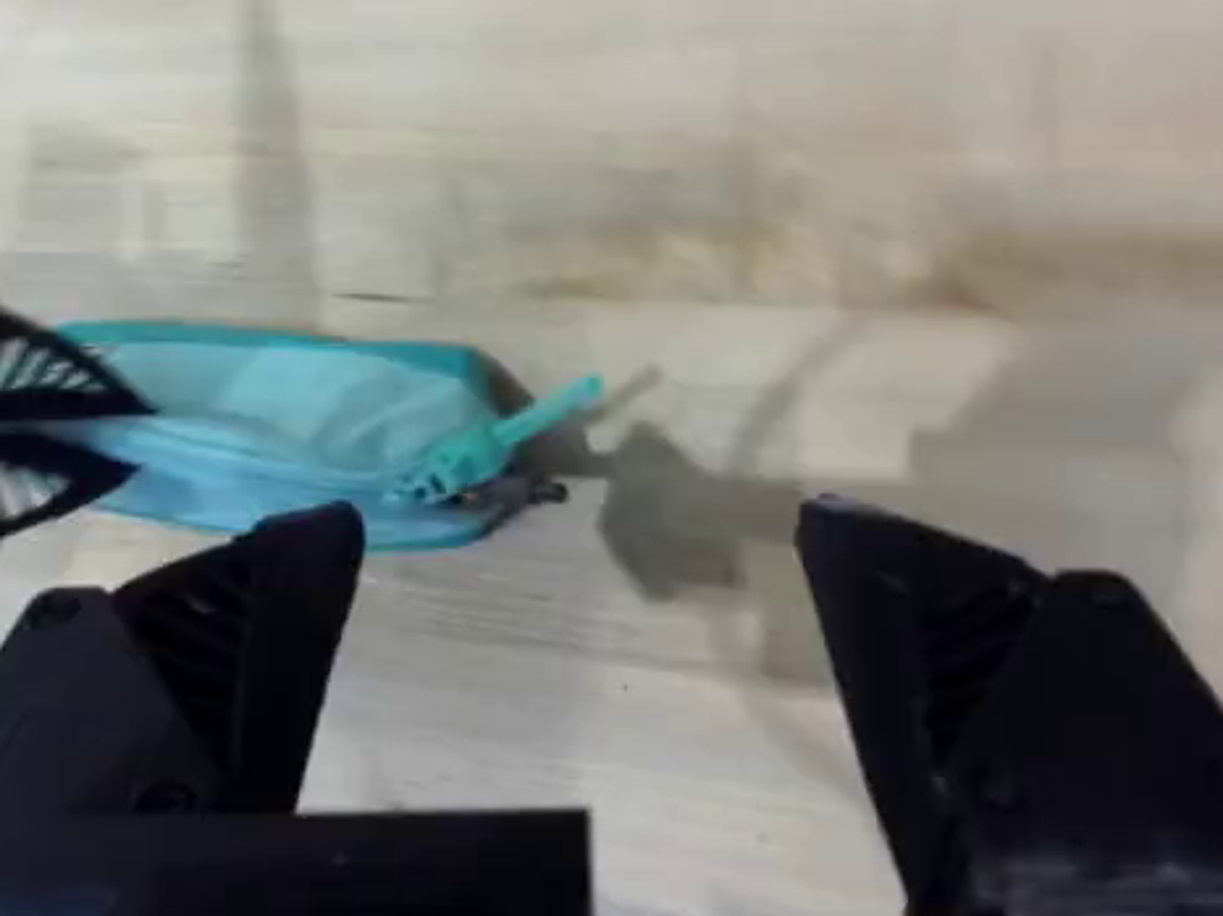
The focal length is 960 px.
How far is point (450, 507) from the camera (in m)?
0.327
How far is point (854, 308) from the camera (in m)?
0.331
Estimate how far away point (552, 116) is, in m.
0.359
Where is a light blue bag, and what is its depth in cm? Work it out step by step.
Position in the image: (303, 421)
Edge pixels: (64, 419), (509, 454)
Size in the image = sqrt((509 - 64)**2 + (454 - 419)**2) = 446 px
Actual size ~ 14.6 cm
Depth = focal length * actual size / size in the image = 960 * 14.6 / 446 = 31.4 cm
